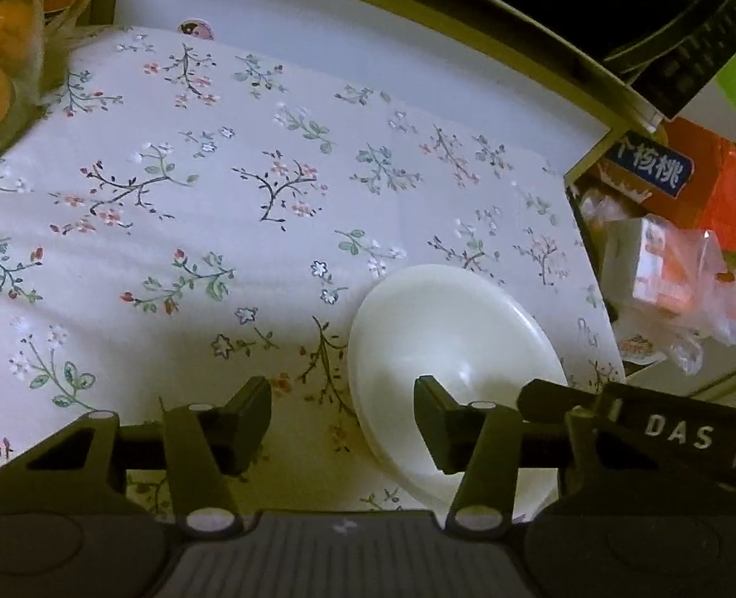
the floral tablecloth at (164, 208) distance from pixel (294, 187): 7.3 cm
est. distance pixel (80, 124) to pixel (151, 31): 10.4 cm
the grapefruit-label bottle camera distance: not in view
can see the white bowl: Y
